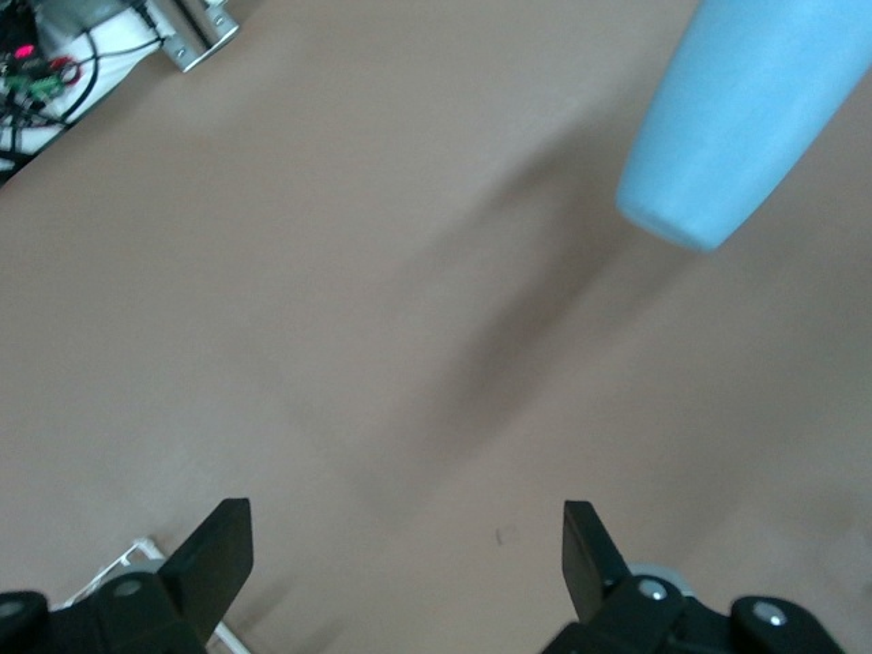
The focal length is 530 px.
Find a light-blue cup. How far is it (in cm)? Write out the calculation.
Position in the image: (760, 71)
Opposite edges: (668, 68), (811, 141)
Span in the image = sqrt((811 - 668)**2 + (141 - 68)**2) = 161 px
Physical span ~ 7.9 cm
Depth = focal length * physical span / span in the image = 530 * 7.9 / 161 = 26.0 cm
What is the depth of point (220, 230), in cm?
60.4
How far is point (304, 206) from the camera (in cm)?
61.0
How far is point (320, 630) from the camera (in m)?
0.597
